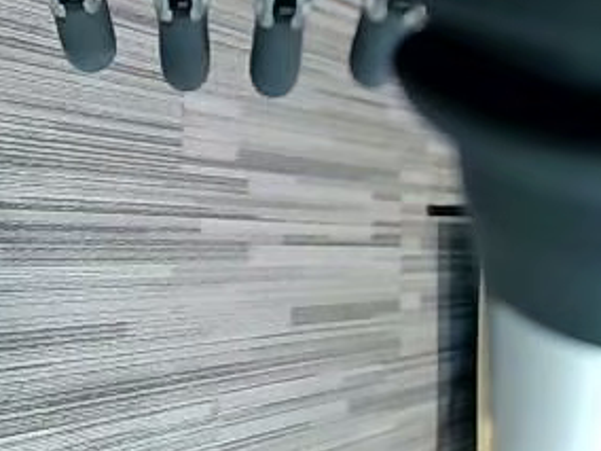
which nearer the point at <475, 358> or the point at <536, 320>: The point at <536, 320>
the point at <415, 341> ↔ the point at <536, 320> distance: 48.0 inches
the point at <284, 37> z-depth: 5.7 inches
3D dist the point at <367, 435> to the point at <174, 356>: 17.7 inches
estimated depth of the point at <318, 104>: 40.7 inches
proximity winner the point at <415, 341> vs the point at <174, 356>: The point at <174, 356>
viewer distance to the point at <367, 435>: 45.6 inches
